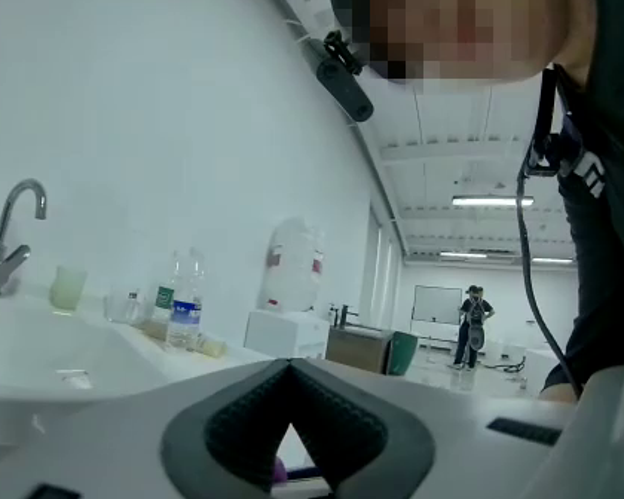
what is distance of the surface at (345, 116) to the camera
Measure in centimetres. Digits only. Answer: 214
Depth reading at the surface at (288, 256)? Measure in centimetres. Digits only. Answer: 103
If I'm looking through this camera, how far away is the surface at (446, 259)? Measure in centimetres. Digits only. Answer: 462
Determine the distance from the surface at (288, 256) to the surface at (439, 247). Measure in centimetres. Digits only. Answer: 449
